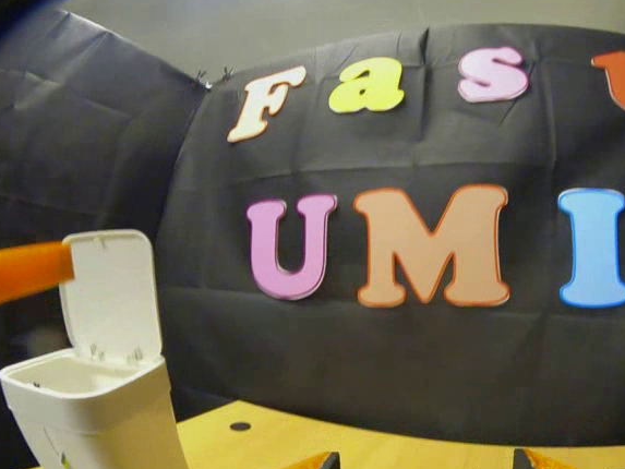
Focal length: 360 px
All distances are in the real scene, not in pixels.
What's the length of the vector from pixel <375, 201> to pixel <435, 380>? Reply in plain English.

Somewhere around 51.0 cm.

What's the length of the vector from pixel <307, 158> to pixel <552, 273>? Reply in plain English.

Somewhere around 73.4 cm.

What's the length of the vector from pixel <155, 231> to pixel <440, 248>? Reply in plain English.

Somewhere around 99.3 cm.

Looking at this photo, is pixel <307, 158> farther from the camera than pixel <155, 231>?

No

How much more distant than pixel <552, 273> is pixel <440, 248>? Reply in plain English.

Approximately 13.9 cm.

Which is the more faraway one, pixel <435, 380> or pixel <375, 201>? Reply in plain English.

Pixel <375, 201>, by depth.

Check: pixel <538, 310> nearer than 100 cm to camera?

Yes

